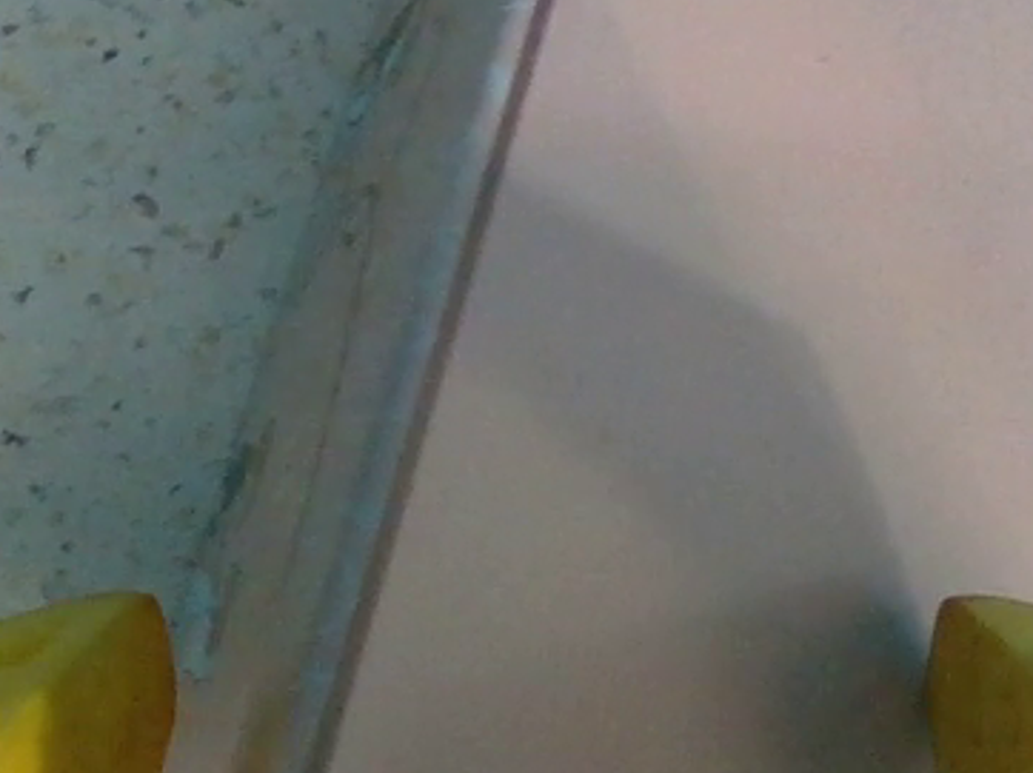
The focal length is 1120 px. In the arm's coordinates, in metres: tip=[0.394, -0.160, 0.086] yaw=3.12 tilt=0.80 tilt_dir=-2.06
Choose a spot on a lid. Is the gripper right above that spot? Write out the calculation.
Lid: pixel (814, 280)
Where the gripper would land: (542, 657)
Gap right in the picture ≈ 0.020 m
Gap up in the picture ≈ 0.031 m
Picture right, in the arm's axes = (cos(yaw), sin(yaw)) = (cos(3.12), sin(3.12)) = (-1.000, 0.022)
Picture up, in the arm's axes = (-sin(yaw), cos(yaw)) = (-0.022, -1.000)
Move = gap right · picture right + gap up · picture up = 0.020 · (-1.000, 0.022) + 0.031 · (-0.022, -1.000) = (-0.021, -0.031) m
Target = tip + move = (0.394, -0.160) + (-0.021, -0.031) = (0.373, -0.191) m
Length of the move = √((-0.021)² + (-0.031)²) = 0.037 m
Lined up (within 0.02 m)? 0.037 ≥ 0.02, so no
